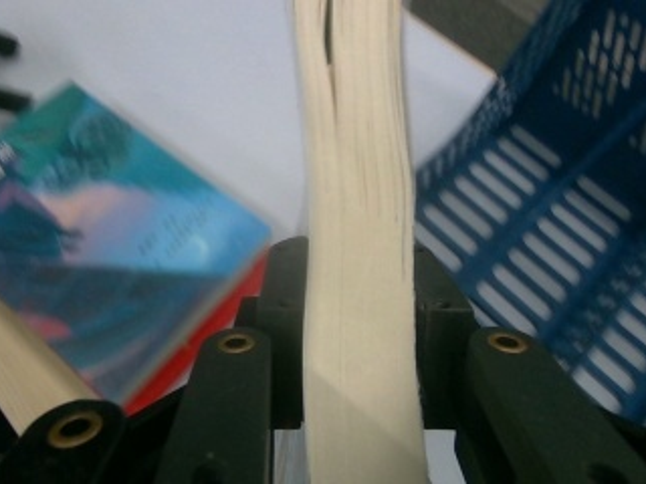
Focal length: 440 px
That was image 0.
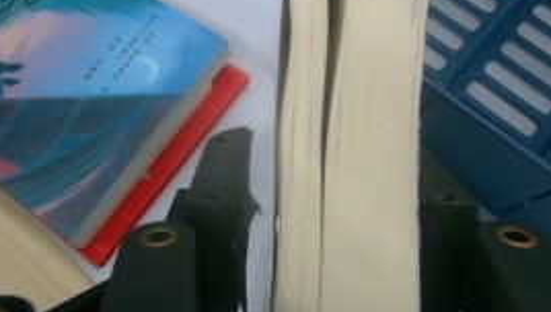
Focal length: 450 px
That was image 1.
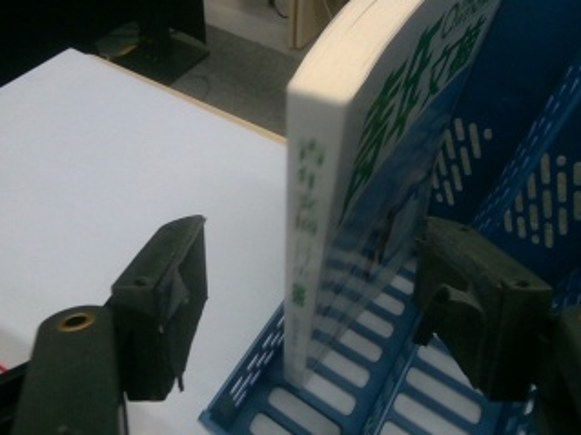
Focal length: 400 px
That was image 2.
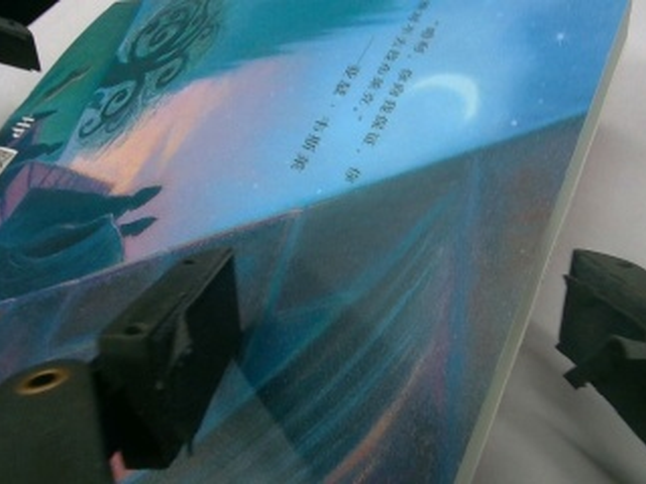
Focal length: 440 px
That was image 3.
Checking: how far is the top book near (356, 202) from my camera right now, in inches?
3.8
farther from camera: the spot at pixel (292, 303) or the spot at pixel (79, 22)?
spot at pixel (79, 22)
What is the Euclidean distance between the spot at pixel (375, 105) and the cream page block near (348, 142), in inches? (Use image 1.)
0.3
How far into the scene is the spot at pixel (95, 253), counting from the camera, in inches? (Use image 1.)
12.1
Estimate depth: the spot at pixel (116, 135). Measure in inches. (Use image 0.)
14.4
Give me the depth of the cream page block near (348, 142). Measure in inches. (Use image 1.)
2.9
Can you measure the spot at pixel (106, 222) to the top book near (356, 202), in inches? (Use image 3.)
3.8
